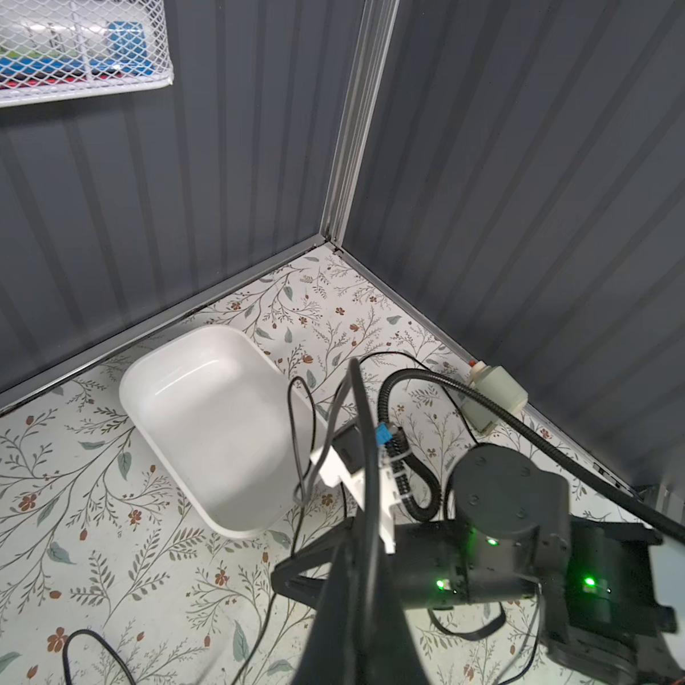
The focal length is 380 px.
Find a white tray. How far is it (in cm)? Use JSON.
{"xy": [202, 391], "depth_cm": 51.9}
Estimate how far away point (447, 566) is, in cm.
28.4
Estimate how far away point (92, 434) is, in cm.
45.7
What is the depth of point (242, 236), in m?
0.647
